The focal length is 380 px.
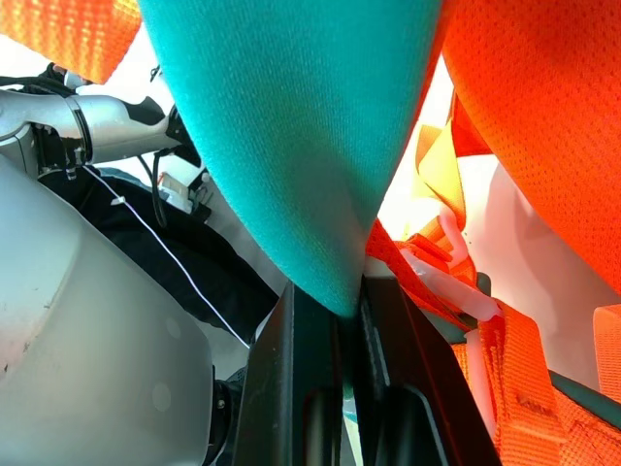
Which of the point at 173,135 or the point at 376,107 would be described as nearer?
the point at 376,107

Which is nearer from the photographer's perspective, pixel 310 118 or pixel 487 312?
pixel 310 118

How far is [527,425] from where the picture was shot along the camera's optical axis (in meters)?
0.092

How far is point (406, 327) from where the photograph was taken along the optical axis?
6.6 cm

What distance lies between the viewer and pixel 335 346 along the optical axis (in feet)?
0.208

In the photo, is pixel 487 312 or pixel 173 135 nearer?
pixel 487 312

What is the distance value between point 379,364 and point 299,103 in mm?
44

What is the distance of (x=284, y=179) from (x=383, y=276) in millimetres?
28

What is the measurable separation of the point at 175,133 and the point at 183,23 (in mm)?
378

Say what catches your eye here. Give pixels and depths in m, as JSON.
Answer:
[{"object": "teal strap", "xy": [290, 125], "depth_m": 0.062}]

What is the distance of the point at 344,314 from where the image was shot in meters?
0.071

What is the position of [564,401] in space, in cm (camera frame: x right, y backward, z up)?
(7.3, -10.7, -4.8)

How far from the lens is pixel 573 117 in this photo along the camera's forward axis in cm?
10.9

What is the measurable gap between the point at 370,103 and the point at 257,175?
2.5cm

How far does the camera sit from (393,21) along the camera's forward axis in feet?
0.208

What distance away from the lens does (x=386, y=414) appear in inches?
2.41

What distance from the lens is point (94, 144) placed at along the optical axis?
35.3cm

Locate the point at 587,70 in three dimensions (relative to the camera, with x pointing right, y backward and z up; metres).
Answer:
(0.075, -0.100, 0.043)
